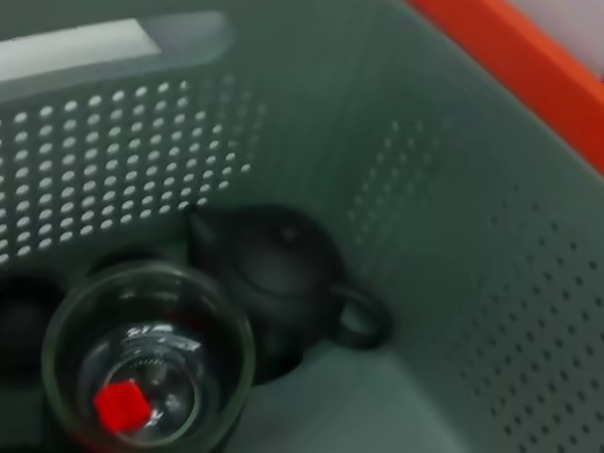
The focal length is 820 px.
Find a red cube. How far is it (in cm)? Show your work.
Position in the image: (120, 406)
Opposite edges: (98, 413), (147, 398)
Apparent size = √((147 - 98)² + (413 - 398)²) = 51 px
True size ≈ 2.0 cm
Distance from the camera = focal length × true size / apparent size = 820 × 2.0 / 51 = 32.2 cm
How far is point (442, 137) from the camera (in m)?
0.347
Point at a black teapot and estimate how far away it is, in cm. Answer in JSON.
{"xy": [279, 273], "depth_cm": 37.9}
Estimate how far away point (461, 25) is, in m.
0.329
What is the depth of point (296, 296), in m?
0.379
